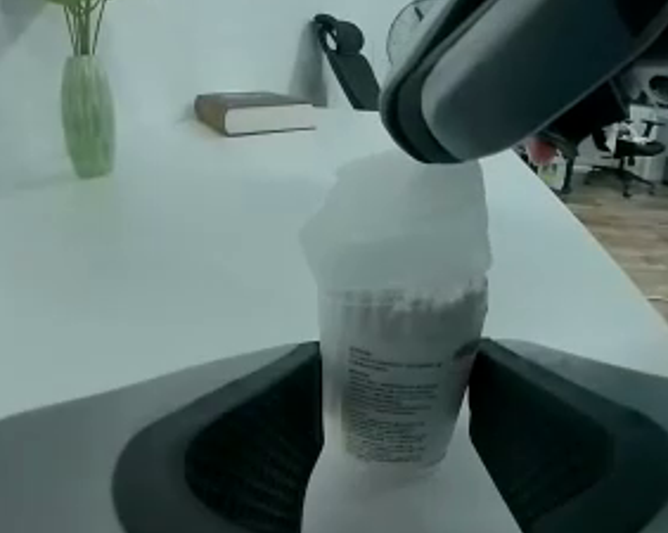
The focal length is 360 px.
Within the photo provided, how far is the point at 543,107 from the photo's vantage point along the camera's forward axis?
0.062 metres

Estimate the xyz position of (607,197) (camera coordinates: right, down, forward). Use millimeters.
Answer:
(2323, -481, 2471)

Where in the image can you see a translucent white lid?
(394, 221)

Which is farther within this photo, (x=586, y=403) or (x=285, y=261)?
(x=285, y=261)

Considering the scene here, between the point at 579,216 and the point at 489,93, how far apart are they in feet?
8.982

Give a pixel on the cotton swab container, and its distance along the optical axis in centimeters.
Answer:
[399, 377], 8.5 centimeters

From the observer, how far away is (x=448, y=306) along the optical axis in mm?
76

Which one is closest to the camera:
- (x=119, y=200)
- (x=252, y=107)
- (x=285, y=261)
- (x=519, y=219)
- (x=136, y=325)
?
(x=136, y=325)

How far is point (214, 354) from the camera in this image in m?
0.173

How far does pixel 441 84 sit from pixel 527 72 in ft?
0.060

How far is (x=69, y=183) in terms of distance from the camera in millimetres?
351

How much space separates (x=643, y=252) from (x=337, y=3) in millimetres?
2288

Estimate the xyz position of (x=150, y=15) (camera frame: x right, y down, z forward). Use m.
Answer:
(-0.337, -0.406, 0.495)

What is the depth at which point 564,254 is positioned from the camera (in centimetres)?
23.2

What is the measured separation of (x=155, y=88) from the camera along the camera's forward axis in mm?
569

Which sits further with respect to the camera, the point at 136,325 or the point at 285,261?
the point at 285,261

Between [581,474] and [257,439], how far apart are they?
2.48 inches

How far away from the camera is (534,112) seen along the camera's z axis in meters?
0.062

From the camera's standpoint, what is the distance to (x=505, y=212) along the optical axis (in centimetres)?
30.4
